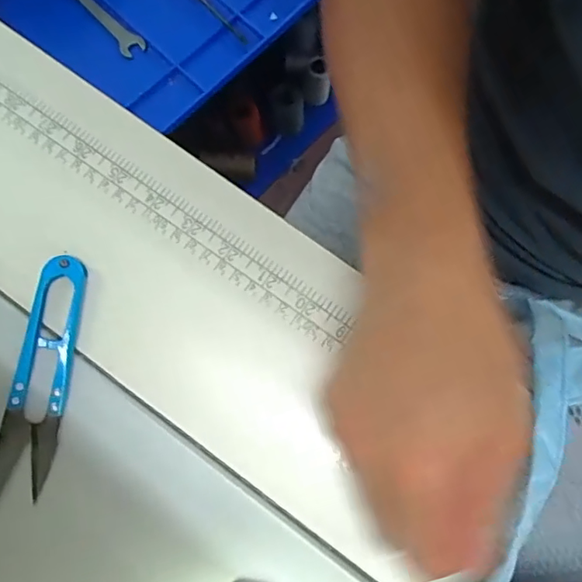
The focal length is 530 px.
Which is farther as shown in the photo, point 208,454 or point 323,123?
point 323,123

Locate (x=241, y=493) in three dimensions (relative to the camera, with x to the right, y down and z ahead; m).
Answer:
(-0.024, 0.100, 0.272)

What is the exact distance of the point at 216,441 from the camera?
0.909 ft

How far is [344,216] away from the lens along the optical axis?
43.0 centimetres

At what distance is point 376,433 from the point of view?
8.01 inches

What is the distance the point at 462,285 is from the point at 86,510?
211mm

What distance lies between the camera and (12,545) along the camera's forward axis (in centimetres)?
26.6

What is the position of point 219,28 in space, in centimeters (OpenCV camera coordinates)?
(-8.3, -30.7, 59.3)

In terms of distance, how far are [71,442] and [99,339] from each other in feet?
0.171

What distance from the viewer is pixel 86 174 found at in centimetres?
29.4

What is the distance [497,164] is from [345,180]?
129 millimetres

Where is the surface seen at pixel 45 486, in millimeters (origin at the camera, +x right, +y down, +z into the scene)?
(-121, 96, 271)

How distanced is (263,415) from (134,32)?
0.505 metres

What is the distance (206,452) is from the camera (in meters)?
0.275

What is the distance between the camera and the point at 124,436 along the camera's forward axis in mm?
274

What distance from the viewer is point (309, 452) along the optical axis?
275 mm

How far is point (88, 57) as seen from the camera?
582mm

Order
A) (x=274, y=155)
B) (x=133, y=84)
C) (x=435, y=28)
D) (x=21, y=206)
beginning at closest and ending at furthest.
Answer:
(x=435, y=28) < (x=21, y=206) < (x=133, y=84) < (x=274, y=155)

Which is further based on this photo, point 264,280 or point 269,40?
point 269,40

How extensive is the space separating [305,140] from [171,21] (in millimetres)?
491

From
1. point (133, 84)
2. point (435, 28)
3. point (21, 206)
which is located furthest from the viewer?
point (133, 84)

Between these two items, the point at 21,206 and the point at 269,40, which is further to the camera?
the point at 269,40

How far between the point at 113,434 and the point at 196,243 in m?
0.107
